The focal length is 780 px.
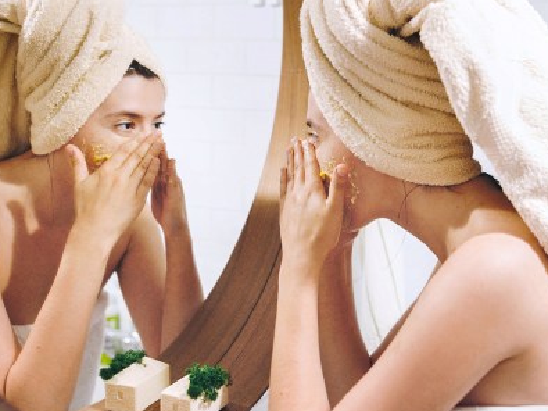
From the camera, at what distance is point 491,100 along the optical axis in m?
0.73

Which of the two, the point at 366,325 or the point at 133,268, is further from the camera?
the point at 366,325

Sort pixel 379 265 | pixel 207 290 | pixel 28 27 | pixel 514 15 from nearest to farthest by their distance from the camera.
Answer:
pixel 28 27
pixel 514 15
pixel 207 290
pixel 379 265

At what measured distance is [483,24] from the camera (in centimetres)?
76

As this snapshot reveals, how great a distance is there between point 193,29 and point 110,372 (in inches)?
17.6

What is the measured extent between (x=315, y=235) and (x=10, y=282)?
0.36m

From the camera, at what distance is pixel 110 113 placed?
0.80 m

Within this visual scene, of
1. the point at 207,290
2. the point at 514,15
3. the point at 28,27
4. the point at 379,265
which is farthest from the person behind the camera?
the point at 379,265

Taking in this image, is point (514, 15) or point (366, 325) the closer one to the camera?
point (514, 15)

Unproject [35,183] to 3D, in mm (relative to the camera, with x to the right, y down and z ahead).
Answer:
(-224, -20, 734)

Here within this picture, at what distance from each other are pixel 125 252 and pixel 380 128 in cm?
31

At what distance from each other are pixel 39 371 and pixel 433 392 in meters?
0.38

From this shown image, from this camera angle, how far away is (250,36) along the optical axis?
1.15 m

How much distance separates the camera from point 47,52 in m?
0.70

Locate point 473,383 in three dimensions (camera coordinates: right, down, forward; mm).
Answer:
(201, 180, 781)

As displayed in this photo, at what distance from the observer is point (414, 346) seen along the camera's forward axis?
77cm

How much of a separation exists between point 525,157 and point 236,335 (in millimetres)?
530

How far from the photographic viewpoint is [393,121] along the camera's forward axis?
0.82 metres

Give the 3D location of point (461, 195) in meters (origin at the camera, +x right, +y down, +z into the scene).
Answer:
(0.21, -0.01, 0.87)

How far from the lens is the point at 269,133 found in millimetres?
1219

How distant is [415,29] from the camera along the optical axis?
77cm

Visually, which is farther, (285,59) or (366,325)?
(366,325)

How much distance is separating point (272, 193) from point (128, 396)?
0.42m
